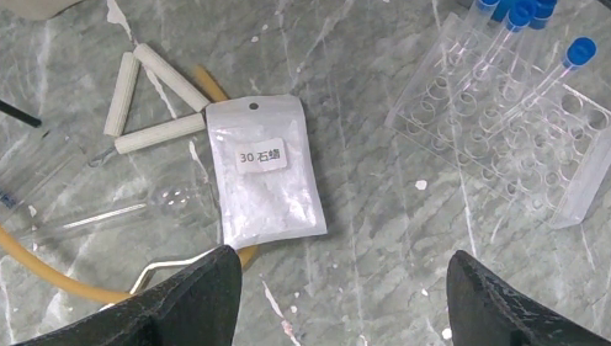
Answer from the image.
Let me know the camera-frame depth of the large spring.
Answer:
not found
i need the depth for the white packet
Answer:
12.7 inches
